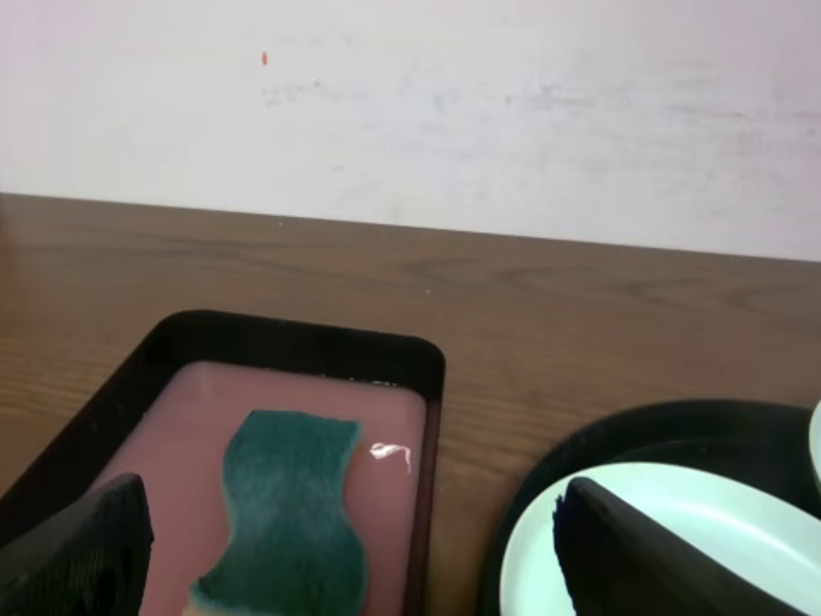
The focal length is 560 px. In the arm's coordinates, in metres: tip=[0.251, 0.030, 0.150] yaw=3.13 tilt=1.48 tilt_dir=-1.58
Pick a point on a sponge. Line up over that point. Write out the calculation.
Sponge: at (291, 503)
Spot straight below the gripper: below the picture
Offset right in the picture ≈ -0.024 m
Offset up in the picture ≈ 0.110 m
Picture right, in the arm's axes = (cos(yaw), sin(yaw)) = (cos(3.13), sin(3.13)) = (-1.000, 0.012)
Picture up, in the arm's axes = (-sin(yaw), cos(yaw)) = (-0.012, -1.000)
Move = offset right * picture right + offset up * picture up = -0.024 * (-1.000, 0.012) + 0.110 * (-0.012, -1.000) = (0.023, -0.110) m
Target = tip + move = (0.251, 0.030) + (0.023, -0.110) = (0.274, -0.080) m
Length of the move = sqrt(0.023^2 + (-0.110)^2) = 0.112 m
Lined up before the move (within 0.02 m)? 0.112 >= 0.02, so no
